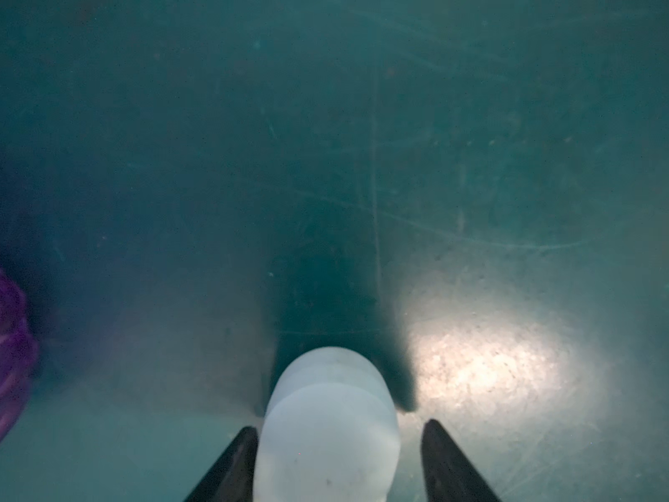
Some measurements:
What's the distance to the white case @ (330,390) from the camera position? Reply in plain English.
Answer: Along the camera's viewing axis, the white case @ (330,390) is 7.3 centimetres out.
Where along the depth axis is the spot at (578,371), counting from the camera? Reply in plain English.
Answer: The depth of the spot at (578,371) is 9.8 centimetres.
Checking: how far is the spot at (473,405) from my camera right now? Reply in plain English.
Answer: The camera sees the spot at (473,405) at a depth of 10.1 centimetres.
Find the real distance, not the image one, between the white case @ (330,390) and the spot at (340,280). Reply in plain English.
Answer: Straight-line distance, the white case @ (330,390) to the spot at (340,280): 3.2 centimetres.
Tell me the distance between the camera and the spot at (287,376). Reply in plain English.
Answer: The estimated depth of the spot at (287,376) from the camera is 8.5 centimetres.
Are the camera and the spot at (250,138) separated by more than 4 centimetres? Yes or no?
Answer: yes
